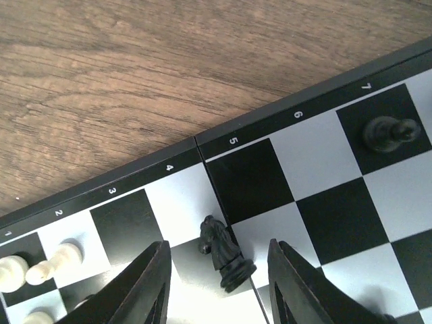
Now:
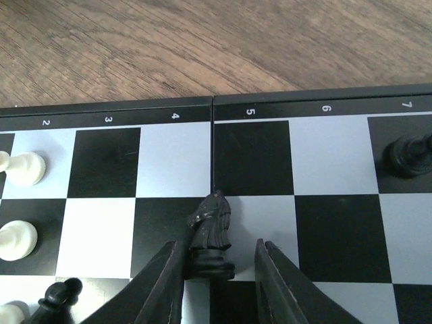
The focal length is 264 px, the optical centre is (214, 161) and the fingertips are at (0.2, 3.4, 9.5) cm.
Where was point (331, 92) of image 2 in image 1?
[297, 97]
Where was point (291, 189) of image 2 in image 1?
[291, 197]
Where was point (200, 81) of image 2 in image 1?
[174, 115]
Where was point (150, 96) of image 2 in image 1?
[135, 146]
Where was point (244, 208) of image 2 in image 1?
[258, 225]
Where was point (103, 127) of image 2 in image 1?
[111, 199]
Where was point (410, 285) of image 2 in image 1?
[403, 239]
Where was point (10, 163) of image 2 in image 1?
[54, 266]
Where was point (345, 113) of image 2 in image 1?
[316, 113]
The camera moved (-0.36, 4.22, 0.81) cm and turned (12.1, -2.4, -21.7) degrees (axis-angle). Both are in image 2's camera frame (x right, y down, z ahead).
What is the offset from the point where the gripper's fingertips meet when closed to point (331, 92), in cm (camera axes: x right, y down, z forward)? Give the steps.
Match in image 1: (297, 97)
Lens distortion: small
Corrected for the turn = (297, 97) rotated by (-12.1, 2.4, 21.7) degrees = (315, 189)
Disparity in y = 189 − 92 = 97 px
Pixels from centre = 189 − 161 = 28 px
Depth = (focal length × move down − pixels from centre × move ahead) / disparity = (264 × 4.22 − 28 × 0.81) / 97 = (1114.08 − 22.68) / 97 = 1091.4 / 97 = 11.3 cm
Right of the camera = (x − centre x) × depth / focal length = (331 − 214) × 11.3 / 264 = 5.0 cm
Down from the camera = (y − centre y) × depth / focal length = (92 − 161) × 11.3 / 264 = -3.0 cm
From the fingertips = (right, down, depth) − fingertips = (5.0, -3.0, 11.3) − (0.2, 3.4, 9.5) = (4.8, -6.4, 1.8) cm
Between the fingers? no
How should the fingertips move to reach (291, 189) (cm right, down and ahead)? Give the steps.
Match in image 1: (291, 197)
Lens distortion: small
Corrected for the turn = (291, 197) rotated by (-12.1, 2.4, 21.7) degrees = (277, 287)
Disparity in y = 287 − 189 = 98 px
Pixels from centre = 287 − 161 = 126 px
Depth = (focal length × move down − pixels from centre × move ahead) / disparity = (264 × 4.22 − 126 × 0.81) / 98 = (1114.08 − 102.06) / 98 = 1012.02 / 98 = 10.3 cm
Right of the camera = (x − centre x) × depth / focal length = (291 − 214) × 10.3 / 264 = 3.0 cm
Down from the camera = (y − centre y) × depth / focal length = (189 − 161) × 10.3 / 264 = 1.1 cm
From the fingertips = (right, down, depth) − fingertips = (3.0, 1.1, 10.3) − (0.2, 3.4, 9.5) = (2.8, -2.3, 0.8) cm
Between the fingers? no
